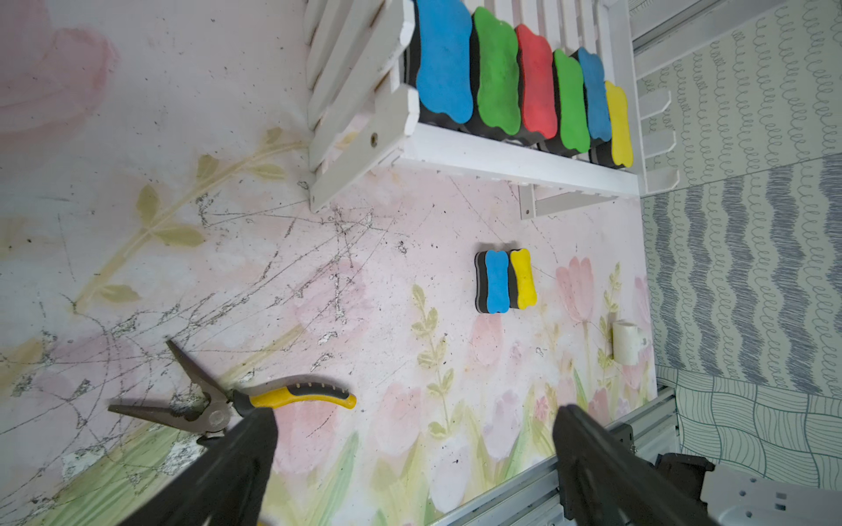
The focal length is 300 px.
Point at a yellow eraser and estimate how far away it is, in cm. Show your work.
Position in the image: (519, 256)
Opposite edges: (522, 249), (523, 308)
Size in the image = √((523 - 522)² + (308 - 249)²) = 59 px
Real size ≈ 7.1 cm
Distance from the camera = focal length × real size / size in the image = 300 × 7.1 / 59 = 36.1 cm
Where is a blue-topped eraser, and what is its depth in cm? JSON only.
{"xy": [442, 83], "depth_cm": 15.9}
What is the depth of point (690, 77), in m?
0.612
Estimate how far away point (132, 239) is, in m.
0.202
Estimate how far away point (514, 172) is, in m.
0.197
